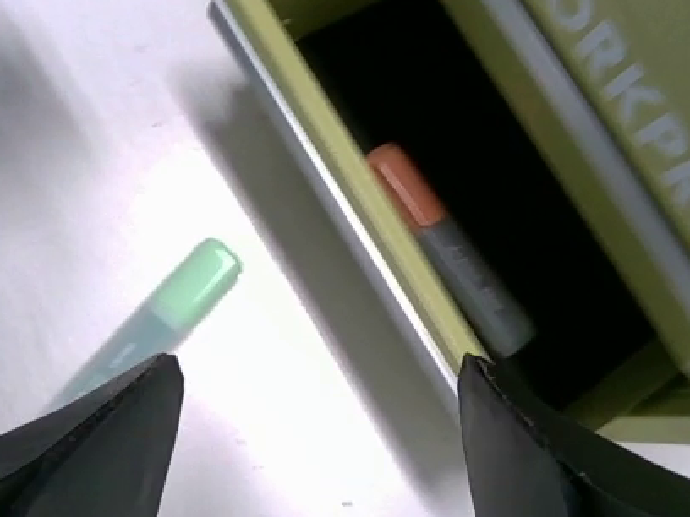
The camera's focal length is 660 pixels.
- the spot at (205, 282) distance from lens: 30.4 cm.
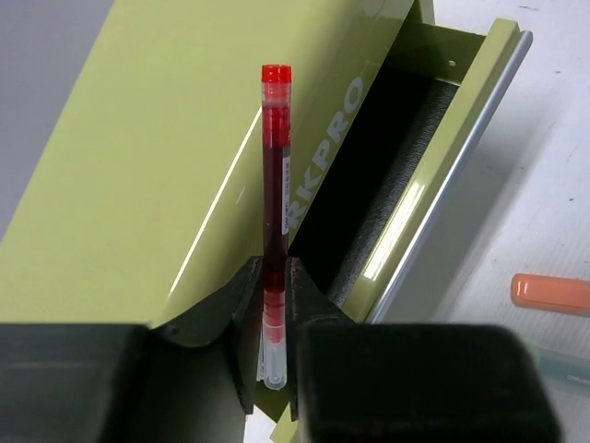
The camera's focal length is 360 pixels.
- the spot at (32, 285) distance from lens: 19.1 cm.
